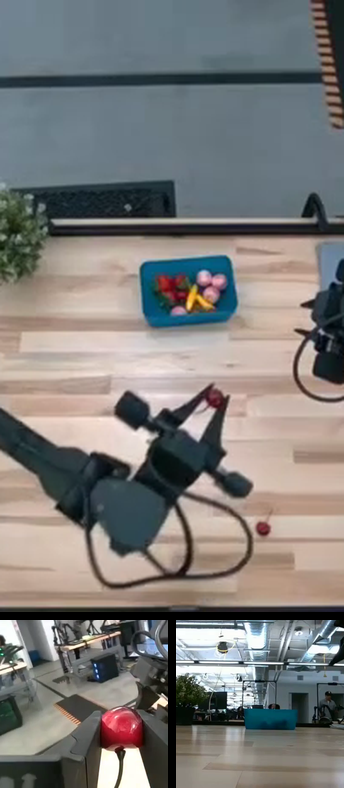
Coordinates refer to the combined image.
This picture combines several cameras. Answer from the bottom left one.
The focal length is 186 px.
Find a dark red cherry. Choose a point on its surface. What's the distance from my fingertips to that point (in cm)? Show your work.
Where the fingertips would meet: at (118, 719), depth ~ 11.0 cm
Dark red cherry: at (120, 727), depth ~ 8.7 cm
Ahead = object depth - fingertip depth = 8.7 - 11.0 = -2.3 cm
Right of the fingertips ~ -0.1 cm
Down from the fingertips ~ 0.0 cm
Distance = sqrt(ahead**2 + right**2 + down**2) = sqrt((-2.3)**2 + (-0.1)**2 + 0.0**2) = 2.3 cm
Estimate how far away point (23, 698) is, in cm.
335.4
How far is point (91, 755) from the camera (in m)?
0.067
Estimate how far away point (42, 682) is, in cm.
457.0
